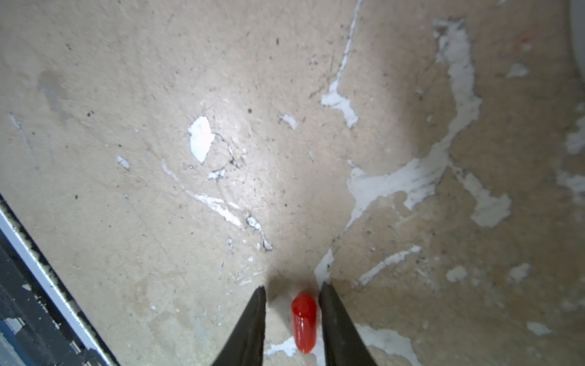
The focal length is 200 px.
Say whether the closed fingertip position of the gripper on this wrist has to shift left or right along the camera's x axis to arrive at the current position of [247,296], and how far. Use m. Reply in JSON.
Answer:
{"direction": "left", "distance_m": 0.023}

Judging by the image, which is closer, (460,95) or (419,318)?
(460,95)

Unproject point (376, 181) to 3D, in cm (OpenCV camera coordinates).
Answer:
(3.3, 0.0, 8.1)

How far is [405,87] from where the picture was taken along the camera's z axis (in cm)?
7.2

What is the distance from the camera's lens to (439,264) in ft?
0.277

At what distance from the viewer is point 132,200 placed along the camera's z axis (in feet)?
0.334

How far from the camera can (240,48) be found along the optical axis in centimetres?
7.8

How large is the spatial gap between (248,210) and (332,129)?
0.049 metres

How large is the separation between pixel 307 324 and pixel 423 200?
7.0cm

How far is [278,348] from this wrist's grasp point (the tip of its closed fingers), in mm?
34

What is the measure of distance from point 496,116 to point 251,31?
0.091m

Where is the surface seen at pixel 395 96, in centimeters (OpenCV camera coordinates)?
(3.7, -2.9, 7.4)

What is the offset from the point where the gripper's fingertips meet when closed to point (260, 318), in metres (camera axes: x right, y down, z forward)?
(-0.012, -0.002, -0.016)

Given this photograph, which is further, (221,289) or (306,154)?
(221,289)

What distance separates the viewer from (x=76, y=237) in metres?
0.114

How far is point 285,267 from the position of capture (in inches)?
3.79

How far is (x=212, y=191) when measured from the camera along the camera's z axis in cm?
9.4

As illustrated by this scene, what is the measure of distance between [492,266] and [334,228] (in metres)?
0.063

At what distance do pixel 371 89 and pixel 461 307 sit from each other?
0.305 feet

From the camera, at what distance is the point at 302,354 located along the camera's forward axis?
10.7 cm

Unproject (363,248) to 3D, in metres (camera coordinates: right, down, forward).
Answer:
(0.031, 0.027, 0.088)

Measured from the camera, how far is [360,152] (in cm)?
8.0

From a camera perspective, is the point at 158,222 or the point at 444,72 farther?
the point at 158,222

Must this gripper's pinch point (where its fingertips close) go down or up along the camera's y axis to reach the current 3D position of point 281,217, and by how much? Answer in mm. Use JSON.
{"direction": "up", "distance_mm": 36}

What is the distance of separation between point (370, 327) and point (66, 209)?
16.6cm
